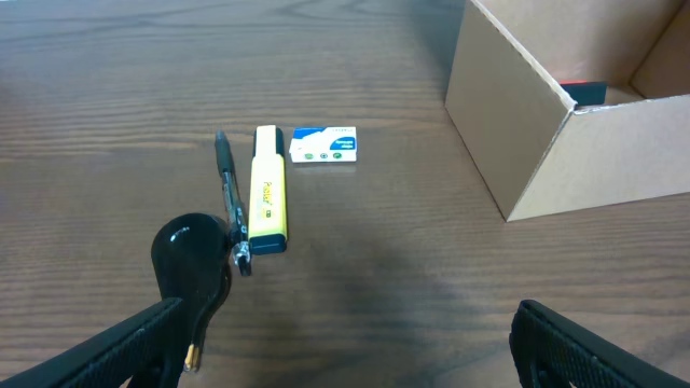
(1) The yellow highlighter at pixel (266, 192): nearer than 0.08 meters to the end effector's fingertips?
Solution: no
